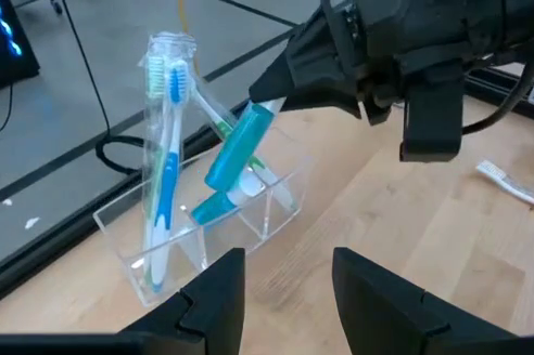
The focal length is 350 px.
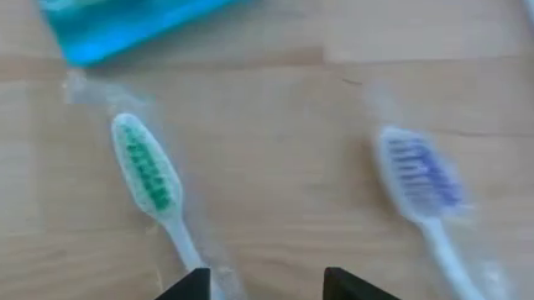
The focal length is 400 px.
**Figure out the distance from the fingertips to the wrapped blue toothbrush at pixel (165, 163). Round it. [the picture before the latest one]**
My estimate: 16 cm.

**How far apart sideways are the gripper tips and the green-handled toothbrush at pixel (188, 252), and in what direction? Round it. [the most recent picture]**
I'd say 2 cm to the left.

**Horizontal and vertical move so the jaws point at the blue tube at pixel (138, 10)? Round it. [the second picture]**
4 cm to the left and 7 cm up, then it's aligned.

